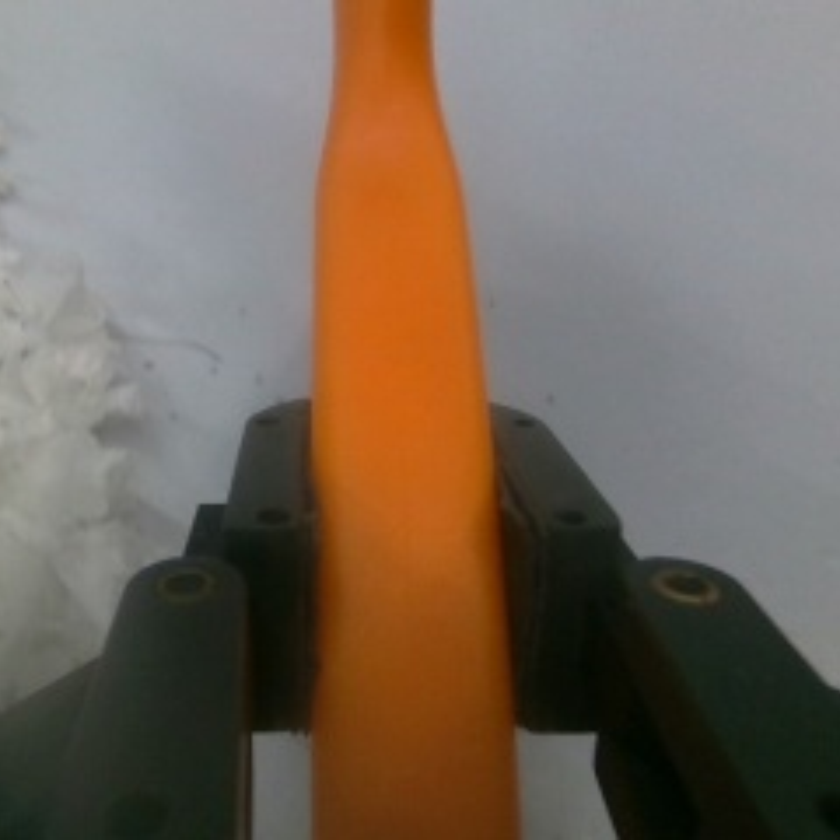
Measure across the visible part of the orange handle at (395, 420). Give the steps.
Physical span ≈ 2.1 cm
Edges: (317, 423), (488, 417)
Span in pixels = √((488 - 317)² + (423 - 417)²) = 171 px
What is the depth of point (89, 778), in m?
0.049
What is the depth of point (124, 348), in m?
0.175
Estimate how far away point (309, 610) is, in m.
0.081
